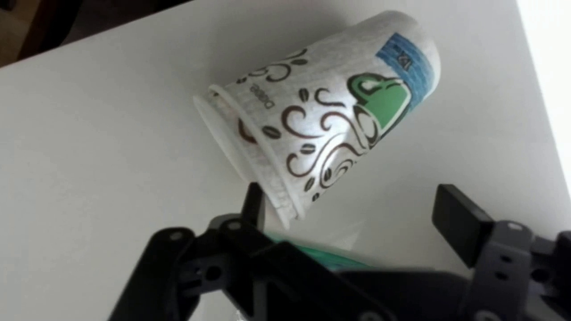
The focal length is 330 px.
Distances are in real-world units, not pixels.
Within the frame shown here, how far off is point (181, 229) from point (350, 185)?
16.4 centimetres

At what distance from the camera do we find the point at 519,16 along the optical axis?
251mm

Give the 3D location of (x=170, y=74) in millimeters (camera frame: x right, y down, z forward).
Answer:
(-77, -58, 215)

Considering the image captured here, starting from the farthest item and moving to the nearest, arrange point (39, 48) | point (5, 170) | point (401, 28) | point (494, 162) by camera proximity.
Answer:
1. point (39, 48)
2. point (494, 162)
3. point (5, 170)
4. point (401, 28)

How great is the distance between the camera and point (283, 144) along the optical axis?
5.96 inches

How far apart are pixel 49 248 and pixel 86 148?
0.245 feet

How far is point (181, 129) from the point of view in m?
0.223

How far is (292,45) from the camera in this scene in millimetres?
225

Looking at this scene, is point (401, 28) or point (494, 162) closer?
point (401, 28)

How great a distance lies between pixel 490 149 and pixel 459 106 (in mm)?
48

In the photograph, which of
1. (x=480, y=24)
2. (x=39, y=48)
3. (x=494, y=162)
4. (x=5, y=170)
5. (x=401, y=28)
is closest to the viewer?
(x=401, y=28)

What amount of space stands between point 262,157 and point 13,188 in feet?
0.588

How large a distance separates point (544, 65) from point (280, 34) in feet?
0.706

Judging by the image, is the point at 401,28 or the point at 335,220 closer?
the point at 401,28

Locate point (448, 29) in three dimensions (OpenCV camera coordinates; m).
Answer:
(0.119, -0.098, 0.243)

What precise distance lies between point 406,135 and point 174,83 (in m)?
0.173

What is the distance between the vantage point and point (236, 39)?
218 mm

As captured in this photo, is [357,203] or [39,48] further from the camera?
[39,48]

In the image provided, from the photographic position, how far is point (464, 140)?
0.861ft

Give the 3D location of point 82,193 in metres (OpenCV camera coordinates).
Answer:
(-0.138, 0.022, 0.220)

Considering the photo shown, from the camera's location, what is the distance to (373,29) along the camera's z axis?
18.2 centimetres

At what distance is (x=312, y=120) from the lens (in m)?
0.157

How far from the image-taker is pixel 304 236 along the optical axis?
0.828 feet
